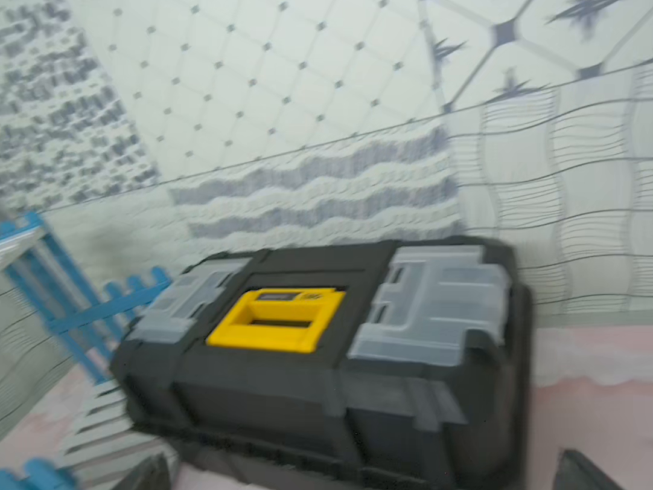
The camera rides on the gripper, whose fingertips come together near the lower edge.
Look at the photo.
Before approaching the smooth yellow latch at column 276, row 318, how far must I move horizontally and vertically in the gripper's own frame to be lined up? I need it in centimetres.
left: 8.0 centimetres, down: 14.1 centimetres
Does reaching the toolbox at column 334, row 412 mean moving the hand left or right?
left
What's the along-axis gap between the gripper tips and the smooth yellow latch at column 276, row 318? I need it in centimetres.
25.2 centimetres
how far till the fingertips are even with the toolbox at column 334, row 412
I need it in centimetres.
13.2 centimetres
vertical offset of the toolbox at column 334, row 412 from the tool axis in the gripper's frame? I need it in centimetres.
down: 12.5 centimetres
